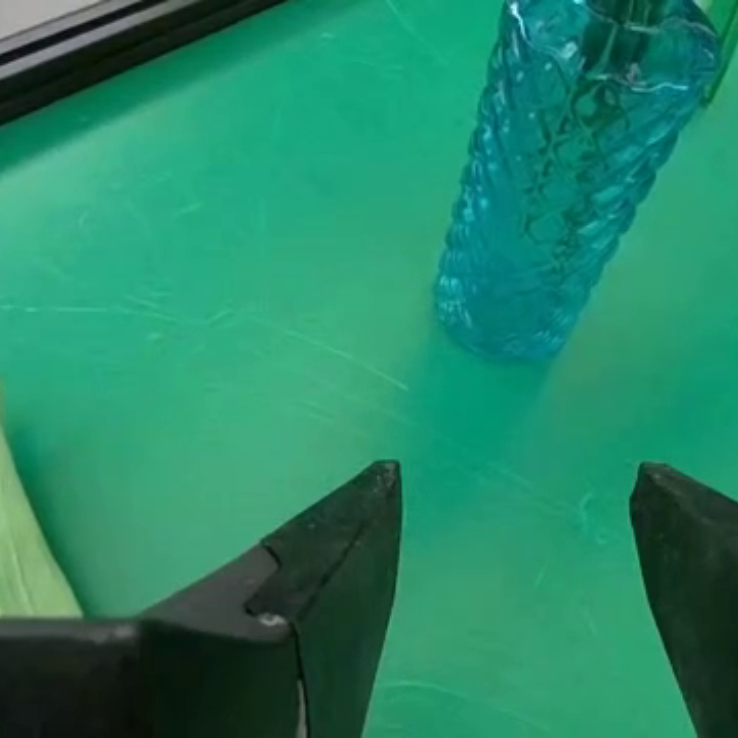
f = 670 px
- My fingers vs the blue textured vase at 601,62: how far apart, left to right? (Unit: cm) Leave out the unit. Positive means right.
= 2.5
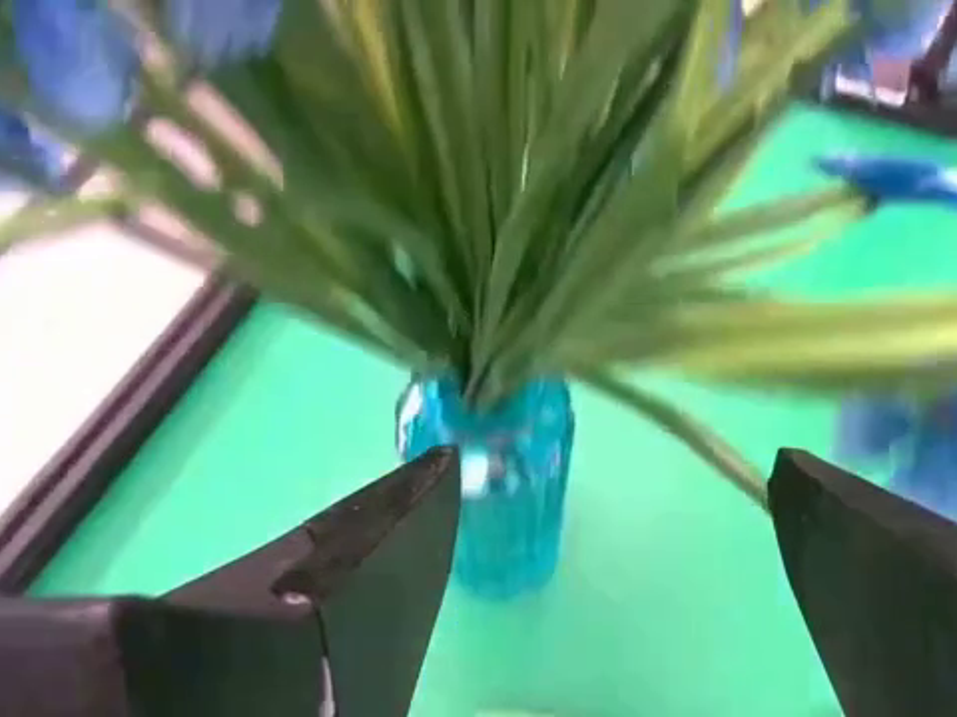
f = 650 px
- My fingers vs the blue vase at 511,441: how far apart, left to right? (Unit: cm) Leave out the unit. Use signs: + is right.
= -2.3
